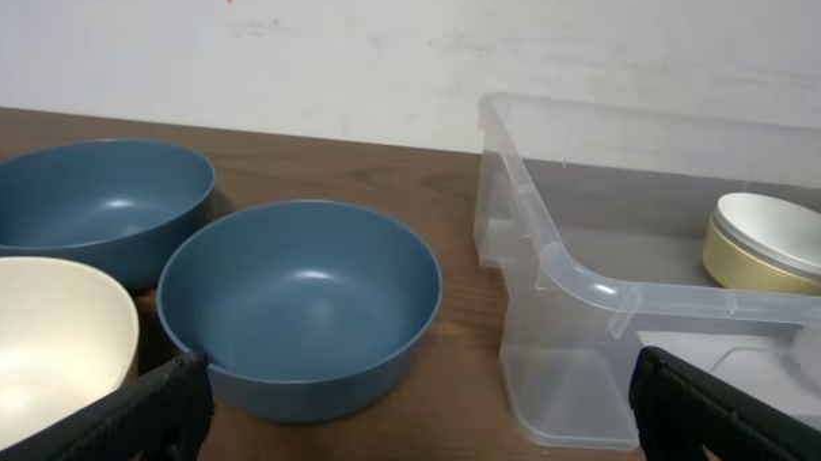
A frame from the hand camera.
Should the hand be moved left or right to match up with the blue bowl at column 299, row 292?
left
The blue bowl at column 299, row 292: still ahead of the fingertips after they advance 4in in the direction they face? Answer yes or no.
yes
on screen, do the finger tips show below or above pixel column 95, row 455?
above
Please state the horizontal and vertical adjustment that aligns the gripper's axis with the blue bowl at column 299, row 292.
left by 3.5in, down by 5.1in
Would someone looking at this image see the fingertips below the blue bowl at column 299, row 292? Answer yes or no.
yes
